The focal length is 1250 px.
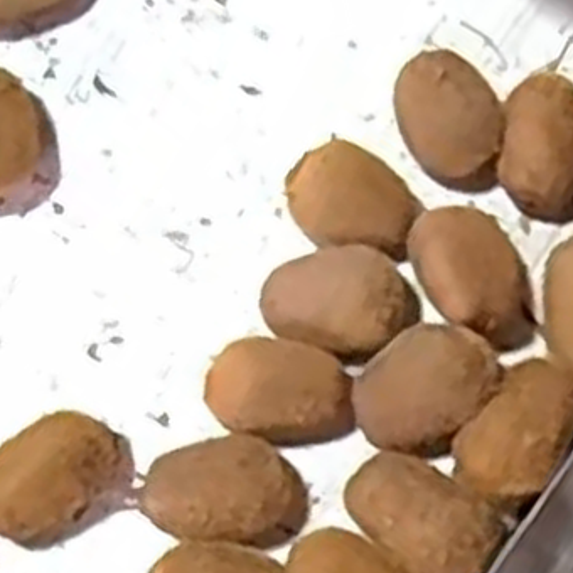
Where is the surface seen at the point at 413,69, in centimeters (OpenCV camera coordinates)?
(5.5, -9.3, 54.3)

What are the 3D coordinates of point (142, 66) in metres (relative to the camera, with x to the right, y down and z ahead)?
(-0.066, -0.100, 0.574)

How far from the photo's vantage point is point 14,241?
558mm

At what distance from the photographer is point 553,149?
0.525m

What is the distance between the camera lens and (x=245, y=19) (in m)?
0.580

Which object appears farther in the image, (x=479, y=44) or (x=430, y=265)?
(x=479, y=44)

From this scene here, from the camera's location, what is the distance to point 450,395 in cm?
49.7

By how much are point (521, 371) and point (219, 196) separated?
15.4cm

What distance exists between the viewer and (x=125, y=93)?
572 mm

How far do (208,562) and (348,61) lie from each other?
237mm

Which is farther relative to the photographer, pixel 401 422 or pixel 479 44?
pixel 479 44

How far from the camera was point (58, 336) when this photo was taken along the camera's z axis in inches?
21.44

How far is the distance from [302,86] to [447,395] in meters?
0.164

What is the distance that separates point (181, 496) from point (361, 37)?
0.743ft

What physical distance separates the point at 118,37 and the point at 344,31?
10.4cm

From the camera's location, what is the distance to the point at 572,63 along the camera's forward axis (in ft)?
1.872

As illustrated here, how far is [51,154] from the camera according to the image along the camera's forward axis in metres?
0.564

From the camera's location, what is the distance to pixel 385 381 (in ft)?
1.653

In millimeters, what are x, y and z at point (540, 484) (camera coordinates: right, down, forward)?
(99, 78, 486)

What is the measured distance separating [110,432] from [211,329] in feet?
0.211

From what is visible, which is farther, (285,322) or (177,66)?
(177,66)
